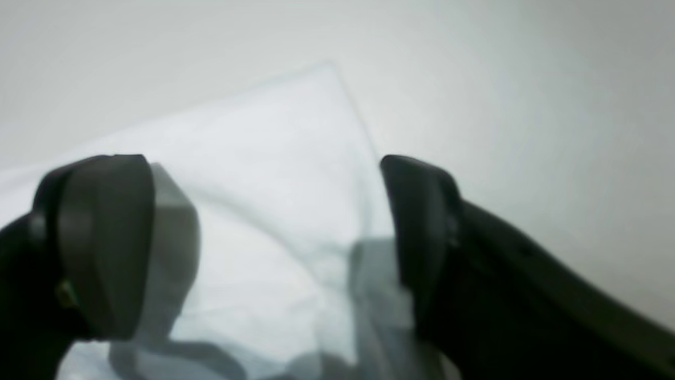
What's the depth to the spot at pixel (299, 89)? A rough figure will do.
Answer: approximately 13 cm
What's the depth to the spot at pixel (197, 213)? A rough figure will do.
Answer: approximately 13 cm
What's the depth to the spot at pixel (279, 26)? A rough figure will do.
Answer: approximately 13 cm
What's the depth to the spot at pixel (424, 140)? A rough figure will do.
Answer: approximately 12 cm
What's the depth to the spot at pixel (332, 273)? A rough figure will do.
Answer: approximately 12 cm
What's the depth to the spot at pixel (523, 186)? A rough figure will do.
Answer: approximately 12 cm
Tell me the distance from the viewpoint to the spot at pixel (327, 296). A rough figure will do.
Answer: approximately 11 cm
For the log: distance between the spot at pixel (523, 186) and the spot at pixel (279, 26)? A rough figure will do.
Answer: approximately 8 cm
